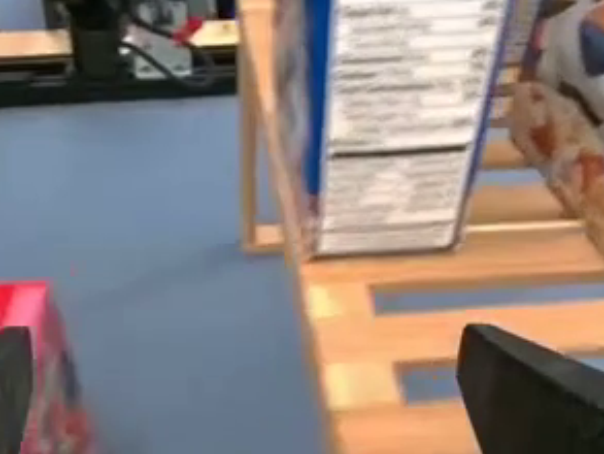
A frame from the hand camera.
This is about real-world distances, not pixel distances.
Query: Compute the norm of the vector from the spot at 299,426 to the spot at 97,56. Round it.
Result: Approximately 40 centimeters.
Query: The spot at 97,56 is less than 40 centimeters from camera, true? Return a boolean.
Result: False
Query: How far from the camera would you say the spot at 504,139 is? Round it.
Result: Approximately 24 centimeters.
